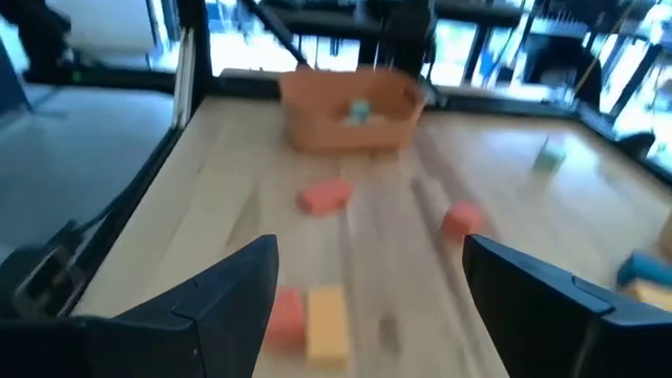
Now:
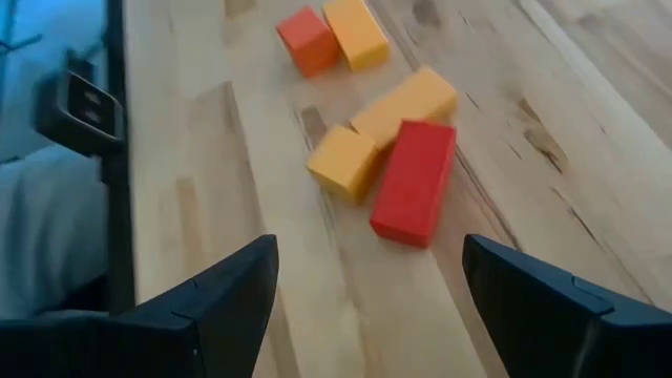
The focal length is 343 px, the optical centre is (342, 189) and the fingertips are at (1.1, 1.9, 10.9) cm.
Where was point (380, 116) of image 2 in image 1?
out of view
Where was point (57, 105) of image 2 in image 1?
[17, 289]
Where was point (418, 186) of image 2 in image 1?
out of view
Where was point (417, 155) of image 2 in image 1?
out of view
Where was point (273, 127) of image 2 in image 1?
out of view
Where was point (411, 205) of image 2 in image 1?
out of view
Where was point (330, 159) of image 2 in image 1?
out of view
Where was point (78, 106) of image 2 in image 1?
[38, 289]
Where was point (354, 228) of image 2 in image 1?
out of view
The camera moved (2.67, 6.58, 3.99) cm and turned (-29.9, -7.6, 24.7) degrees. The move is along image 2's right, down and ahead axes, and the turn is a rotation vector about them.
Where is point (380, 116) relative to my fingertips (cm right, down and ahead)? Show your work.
In image 1: out of view, so can't triangulate
Depth ≈ 20.6 cm
Right of the camera = (x − centre x) × depth / focal length = (380 − 342) × 20.6 / 343 = 2.3 cm
Down from the camera = (y − centre y) × depth / focal length = (116 − 189) × 20.6 / 343 = -4.4 cm
From the fingertips = (right, down, depth) − fingertips = (2.3, -4.4, 20.6) − (1.1, 1.9, 10.9) = (1.2, -6.3, 9.7) cm
Would the fingertips close on that exact spot? no
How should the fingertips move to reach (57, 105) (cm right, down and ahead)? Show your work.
In image 1: (17, 289)
Lens distortion: small
Corrected for the turn = (17, 289) rotated by (29.9, 7.6, -24.7) degrees = (140, 207)
Shift in y = 207 − 105 = 102 px
Pixels from centre = 207 − 189 = 18 px
Depth = (focal length × move down − pixels from centre × move ahead) / shift = (343 × 6.58 − 18 × 3.99) / 102 = (2256.94 − 71.82) / 102 = 2185.12 / 102 = 21.4 cm
Right of the camera ≈ -18.0 cm
Down from the camera ≈ -5.4 cm
From the fingertips = (right, down, depth) − fingertips = (-18.0, -5.4, 21.4) − (1.1, 1.9, 10.9) = (-19.1, -7.3, 10.5) cm
Would the fingertips close on that exact spot? no
